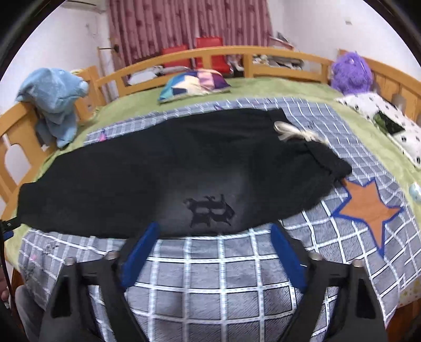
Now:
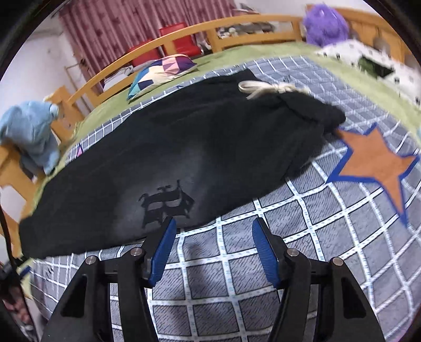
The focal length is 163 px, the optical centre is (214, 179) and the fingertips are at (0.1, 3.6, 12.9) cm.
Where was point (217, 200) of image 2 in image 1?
[253, 215]
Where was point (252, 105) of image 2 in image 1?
[282, 145]
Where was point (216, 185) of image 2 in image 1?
[253, 204]
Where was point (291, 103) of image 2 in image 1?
[314, 151]
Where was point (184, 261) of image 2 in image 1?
[223, 257]
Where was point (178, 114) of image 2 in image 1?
[218, 134]
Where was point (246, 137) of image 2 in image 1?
[277, 172]
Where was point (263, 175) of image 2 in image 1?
[287, 203]
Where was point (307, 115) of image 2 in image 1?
[324, 165]
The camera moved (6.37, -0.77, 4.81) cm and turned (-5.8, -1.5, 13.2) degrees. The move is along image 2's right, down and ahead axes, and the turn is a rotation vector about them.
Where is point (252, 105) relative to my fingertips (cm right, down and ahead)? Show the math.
Match in image 1: (282, 145)
Lens distortion: too large to triangulate
Depth by eye ~ 22.0 cm
Right of the camera ~ 5.7 cm
Down from the camera ~ -11.0 cm
Offset = (right, down, depth) - fingertips = (5.7, -11.0, 22.0) - (0.1, 3.6, 12.9) = (5.6, -14.6, 9.1) cm
Between the fingers? no
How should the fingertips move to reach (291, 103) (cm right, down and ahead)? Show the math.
Match in image 1: (314, 151)
Lens distortion: too large to triangulate
Depth by eye ~ 20.2 cm
Right of the camera ~ 11.5 cm
Down from the camera ~ -11.2 cm
Offset = (right, down, depth) - fingertips = (11.5, -11.2, 20.2) - (0.1, 3.6, 12.9) = (11.4, -14.8, 7.3) cm
Between the fingers? no
